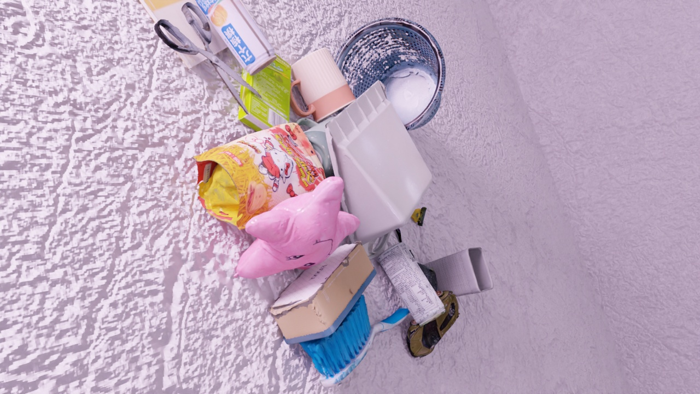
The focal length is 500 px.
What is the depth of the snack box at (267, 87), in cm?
79.6
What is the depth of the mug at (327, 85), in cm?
88.1
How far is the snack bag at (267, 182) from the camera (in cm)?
68.4
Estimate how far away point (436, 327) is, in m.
0.926
